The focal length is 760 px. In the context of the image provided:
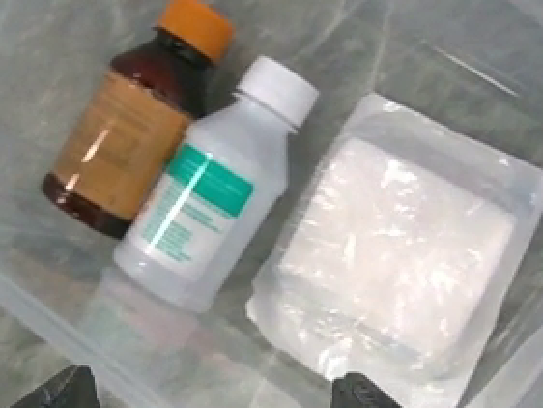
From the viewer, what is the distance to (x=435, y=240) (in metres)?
0.29

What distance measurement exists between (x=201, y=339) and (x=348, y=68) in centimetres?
12.9

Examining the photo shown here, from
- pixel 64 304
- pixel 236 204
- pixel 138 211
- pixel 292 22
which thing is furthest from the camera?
pixel 292 22

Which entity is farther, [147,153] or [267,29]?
[267,29]

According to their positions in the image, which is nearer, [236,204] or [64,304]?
[64,304]

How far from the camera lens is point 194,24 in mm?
308

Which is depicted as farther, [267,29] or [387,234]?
[267,29]

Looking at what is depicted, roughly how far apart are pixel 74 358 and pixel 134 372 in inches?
0.70

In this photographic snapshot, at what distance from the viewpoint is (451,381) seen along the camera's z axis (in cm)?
30.1

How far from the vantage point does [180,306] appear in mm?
298

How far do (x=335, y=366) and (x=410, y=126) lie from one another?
0.10 metres

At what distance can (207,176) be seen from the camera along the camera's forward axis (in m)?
0.29

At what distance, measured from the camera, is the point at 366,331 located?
302 millimetres

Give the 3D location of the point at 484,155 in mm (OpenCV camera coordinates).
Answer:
(83, -18, 303)

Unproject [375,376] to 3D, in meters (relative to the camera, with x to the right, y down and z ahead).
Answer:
(0.043, 0.071, 0.309)

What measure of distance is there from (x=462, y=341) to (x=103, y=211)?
0.15 meters

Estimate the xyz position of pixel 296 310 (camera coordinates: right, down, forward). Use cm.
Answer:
(1.0, 4.5, 31.6)

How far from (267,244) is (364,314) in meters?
0.06

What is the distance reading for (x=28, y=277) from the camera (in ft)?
0.77

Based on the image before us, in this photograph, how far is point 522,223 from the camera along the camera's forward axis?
0.29 m

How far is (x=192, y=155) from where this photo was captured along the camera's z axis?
292mm

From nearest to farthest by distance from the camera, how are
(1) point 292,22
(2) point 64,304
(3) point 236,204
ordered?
(2) point 64,304 → (3) point 236,204 → (1) point 292,22

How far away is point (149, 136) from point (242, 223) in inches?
2.01
